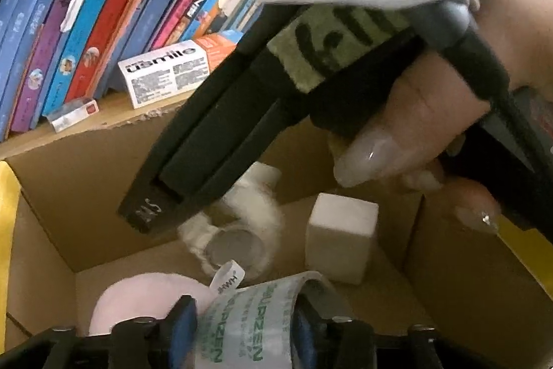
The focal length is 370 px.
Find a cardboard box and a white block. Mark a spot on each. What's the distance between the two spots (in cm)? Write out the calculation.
Cardboard box: at (52, 244), depth ≈ 24.4 cm
White block: at (340, 232), depth ≈ 21.0 cm
Difference across the image ≈ 19.4 cm
Depth difference = 24.4 - 21.0 = 3.4 cm
Straight-line distance = √(difference across the image² + depth difference²) = √(19.4² + 3.4²) = 19.7 cm
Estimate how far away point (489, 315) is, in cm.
15.3
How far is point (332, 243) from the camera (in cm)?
21.8
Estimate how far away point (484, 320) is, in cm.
15.8
